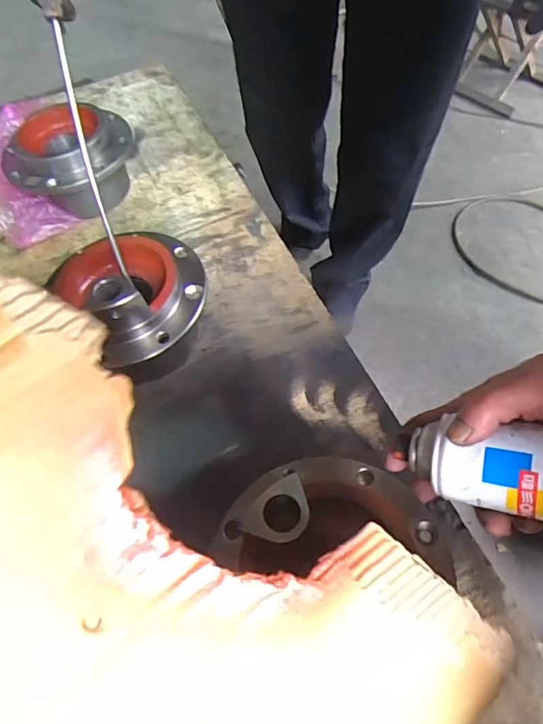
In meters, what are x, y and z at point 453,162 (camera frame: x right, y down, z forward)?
(0.538, -0.587, 1.441)

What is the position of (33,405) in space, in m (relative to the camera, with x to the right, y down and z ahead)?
(-0.091, 0.017, 0.190)

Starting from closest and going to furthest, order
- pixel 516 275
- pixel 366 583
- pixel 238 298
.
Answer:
1. pixel 366 583
2. pixel 238 298
3. pixel 516 275

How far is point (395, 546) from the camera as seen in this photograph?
23.1 cm

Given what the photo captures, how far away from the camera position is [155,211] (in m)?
0.732

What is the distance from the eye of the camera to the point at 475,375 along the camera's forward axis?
3.442 feet

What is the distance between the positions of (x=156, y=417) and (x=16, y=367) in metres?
0.348

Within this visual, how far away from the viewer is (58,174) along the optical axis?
67.5 centimetres

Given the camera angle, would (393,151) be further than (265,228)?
Yes

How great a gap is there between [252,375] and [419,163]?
46.5 centimetres

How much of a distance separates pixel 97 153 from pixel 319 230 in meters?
0.643

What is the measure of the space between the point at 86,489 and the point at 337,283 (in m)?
0.929

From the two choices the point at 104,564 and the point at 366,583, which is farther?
the point at 366,583

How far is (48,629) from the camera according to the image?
0.199 meters

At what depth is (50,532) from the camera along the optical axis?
19.6 cm

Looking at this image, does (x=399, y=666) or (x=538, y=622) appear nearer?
(x=399, y=666)

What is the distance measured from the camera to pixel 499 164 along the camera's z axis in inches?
56.48

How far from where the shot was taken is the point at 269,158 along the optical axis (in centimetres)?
102.9

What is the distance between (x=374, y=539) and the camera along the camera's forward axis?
0.228 metres

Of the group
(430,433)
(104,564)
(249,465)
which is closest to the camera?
(104,564)

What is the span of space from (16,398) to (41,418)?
0.47 inches

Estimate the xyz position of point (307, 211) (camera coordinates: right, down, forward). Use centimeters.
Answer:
(8.6, -36.0, 117.5)

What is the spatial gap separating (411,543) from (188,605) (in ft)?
0.731
